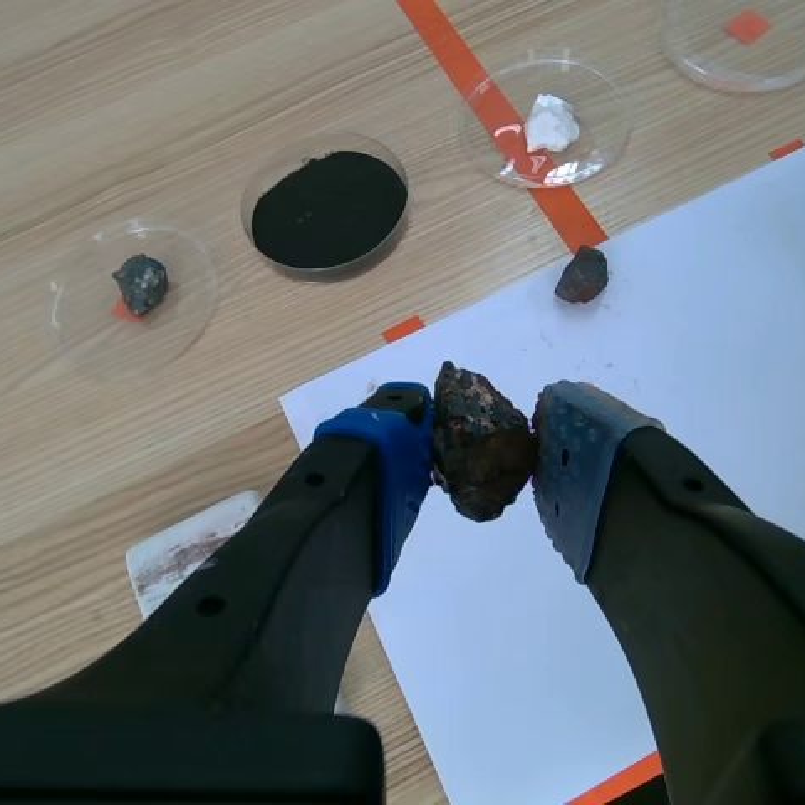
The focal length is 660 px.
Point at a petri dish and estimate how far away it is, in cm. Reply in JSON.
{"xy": [111, 347], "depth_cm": 33.6}
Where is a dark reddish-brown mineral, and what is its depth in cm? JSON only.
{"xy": [483, 443], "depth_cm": 13.7}
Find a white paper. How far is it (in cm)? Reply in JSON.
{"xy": [767, 319], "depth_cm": 30.0}
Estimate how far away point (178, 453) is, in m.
0.309
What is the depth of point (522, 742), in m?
0.246
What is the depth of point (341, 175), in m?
0.357
